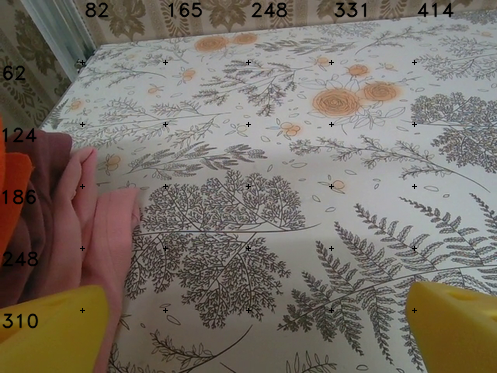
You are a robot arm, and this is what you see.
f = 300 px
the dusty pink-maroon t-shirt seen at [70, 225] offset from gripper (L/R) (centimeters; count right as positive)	-9
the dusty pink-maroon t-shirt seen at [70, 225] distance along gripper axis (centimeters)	6
